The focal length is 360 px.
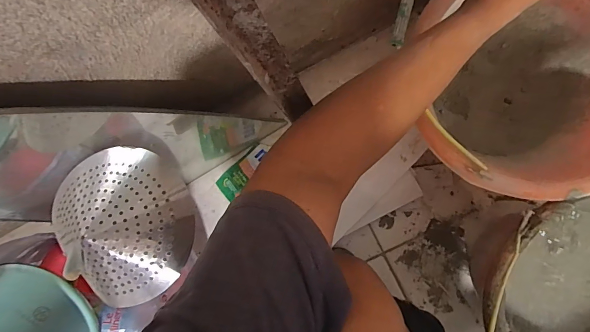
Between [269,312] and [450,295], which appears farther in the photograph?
[450,295]

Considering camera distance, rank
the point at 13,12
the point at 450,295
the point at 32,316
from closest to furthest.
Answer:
the point at 13,12 → the point at 32,316 → the point at 450,295

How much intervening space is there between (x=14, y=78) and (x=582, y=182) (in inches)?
23.70

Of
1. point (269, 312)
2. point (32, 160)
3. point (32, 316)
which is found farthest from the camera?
point (32, 160)

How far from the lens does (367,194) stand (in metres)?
0.590

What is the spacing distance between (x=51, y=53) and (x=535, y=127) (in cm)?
65.2

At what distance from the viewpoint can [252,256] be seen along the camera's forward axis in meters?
0.221

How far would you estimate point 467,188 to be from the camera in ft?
1.999

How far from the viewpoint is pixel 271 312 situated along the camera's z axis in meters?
0.201

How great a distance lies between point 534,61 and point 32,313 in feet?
2.473

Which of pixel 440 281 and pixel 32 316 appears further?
pixel 440 281

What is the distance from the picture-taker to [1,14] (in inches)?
10.86

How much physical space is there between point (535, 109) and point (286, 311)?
563 millimetres

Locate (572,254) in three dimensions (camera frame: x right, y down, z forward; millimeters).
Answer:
(383, 121, 501)

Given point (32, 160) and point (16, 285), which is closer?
point (16, 285)

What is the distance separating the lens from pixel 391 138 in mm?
318

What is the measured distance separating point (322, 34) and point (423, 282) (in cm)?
44.6

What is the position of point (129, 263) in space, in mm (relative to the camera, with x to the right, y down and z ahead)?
(-175, 104, 386)

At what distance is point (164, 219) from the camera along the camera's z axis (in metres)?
0.392

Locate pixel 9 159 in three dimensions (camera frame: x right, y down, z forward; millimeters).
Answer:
(-393, -9, 500)

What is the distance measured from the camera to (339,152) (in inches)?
11.47

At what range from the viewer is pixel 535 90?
0.577 metres

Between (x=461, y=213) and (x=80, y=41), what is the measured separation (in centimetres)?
58.8
